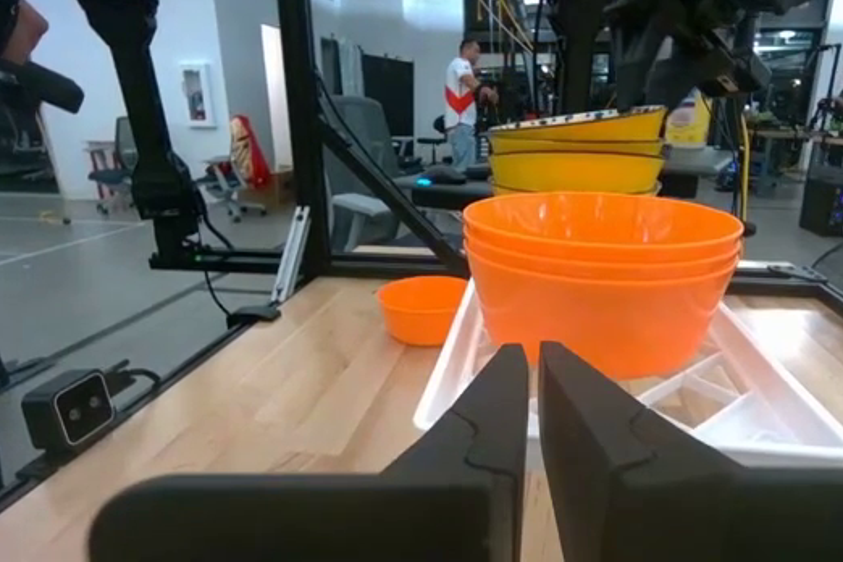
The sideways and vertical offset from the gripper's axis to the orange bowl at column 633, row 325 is 0.043 m right and 0.026 m down.
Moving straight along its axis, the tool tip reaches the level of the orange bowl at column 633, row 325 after 0.072 m.
